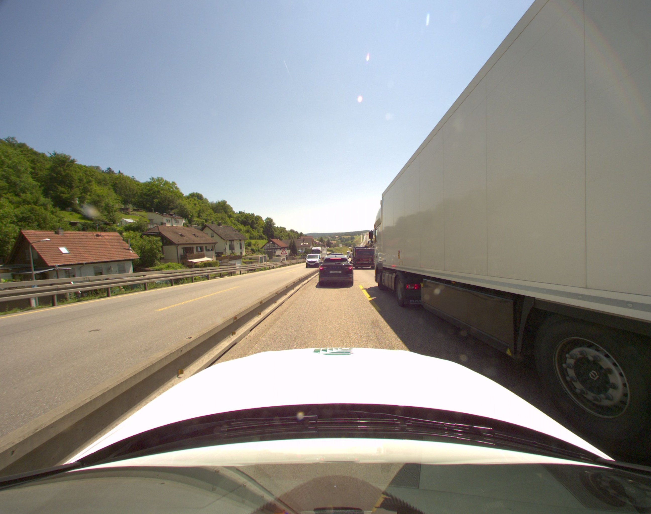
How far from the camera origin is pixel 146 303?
8.36m

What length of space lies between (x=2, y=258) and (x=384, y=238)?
173ft

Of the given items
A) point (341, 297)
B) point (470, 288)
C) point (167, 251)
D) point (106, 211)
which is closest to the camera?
point (470, 288)

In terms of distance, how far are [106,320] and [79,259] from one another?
3832 cm

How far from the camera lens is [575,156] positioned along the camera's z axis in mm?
1976

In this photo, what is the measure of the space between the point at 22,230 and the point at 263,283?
148 feet

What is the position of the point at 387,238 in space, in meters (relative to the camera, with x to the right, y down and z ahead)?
(2.06, -0.60, 8.75)

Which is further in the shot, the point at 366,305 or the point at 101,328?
the point at 366,305

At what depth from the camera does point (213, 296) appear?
985 centimetres

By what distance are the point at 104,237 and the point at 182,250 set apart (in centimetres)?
1177

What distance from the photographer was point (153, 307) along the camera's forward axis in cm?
781

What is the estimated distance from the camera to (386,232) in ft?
29.4

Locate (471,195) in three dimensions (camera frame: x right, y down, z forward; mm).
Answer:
(2001, -842, 3450)

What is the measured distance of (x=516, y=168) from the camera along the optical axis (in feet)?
8.53

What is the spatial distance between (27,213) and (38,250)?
12.0 metres

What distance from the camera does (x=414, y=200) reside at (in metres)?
5.84

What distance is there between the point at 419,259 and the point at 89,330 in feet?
24.4

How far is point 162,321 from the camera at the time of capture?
5977 millimetres

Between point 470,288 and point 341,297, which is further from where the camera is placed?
point 341,297

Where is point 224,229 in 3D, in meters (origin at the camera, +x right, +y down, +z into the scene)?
(-34.34, -8.26, 78.92)

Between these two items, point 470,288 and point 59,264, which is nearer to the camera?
point 470,288

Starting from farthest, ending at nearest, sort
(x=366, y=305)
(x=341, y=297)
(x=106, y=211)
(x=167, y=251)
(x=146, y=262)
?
(x=106, y=211) > (x=167, y=251) > (x=146, y=262) > (x=341, y=297) > (x=366, y=305)

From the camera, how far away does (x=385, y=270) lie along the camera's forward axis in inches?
395
